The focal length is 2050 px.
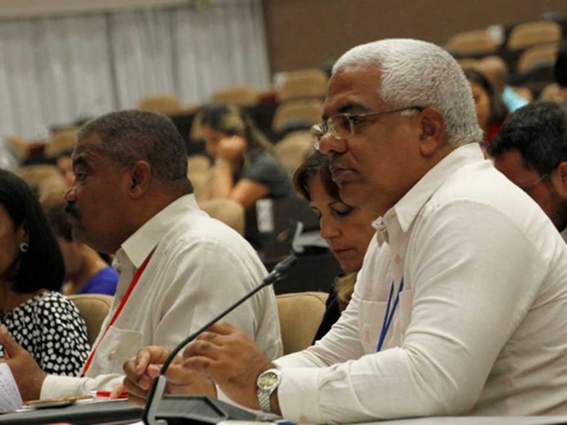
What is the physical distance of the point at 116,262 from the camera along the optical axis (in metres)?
5.83

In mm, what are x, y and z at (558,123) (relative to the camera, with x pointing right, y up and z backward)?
(751, 243, -5593)

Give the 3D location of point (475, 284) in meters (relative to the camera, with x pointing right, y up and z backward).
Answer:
(0.31, -0.12, -3.35)

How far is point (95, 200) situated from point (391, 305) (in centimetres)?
186

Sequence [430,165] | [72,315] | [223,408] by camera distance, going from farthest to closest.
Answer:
[72,315] → [430,165] → [223,408]

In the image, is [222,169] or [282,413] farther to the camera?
[222,169]

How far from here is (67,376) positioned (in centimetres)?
541

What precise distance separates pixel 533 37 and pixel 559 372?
809 inches

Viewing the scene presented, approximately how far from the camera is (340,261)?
555 centimetres

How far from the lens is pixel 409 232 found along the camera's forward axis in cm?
379

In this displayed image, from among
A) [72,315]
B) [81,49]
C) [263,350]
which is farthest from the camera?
[81,49]

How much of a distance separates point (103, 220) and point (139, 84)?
2613 centimetres

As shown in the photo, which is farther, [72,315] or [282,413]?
[72,315]

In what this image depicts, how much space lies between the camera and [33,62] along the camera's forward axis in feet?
99.8

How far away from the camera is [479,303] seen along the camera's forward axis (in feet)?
11.0

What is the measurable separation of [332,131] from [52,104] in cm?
2711

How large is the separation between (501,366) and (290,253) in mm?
5779

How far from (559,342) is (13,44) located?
26.9 metres

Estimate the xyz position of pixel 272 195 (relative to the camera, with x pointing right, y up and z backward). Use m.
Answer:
(-0.07, 0.11, -13.59)

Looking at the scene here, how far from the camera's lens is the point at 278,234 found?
37.1 ft

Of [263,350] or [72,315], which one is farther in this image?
[72,315]

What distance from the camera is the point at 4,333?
530 cm

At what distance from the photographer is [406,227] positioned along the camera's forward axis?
12.3 ft
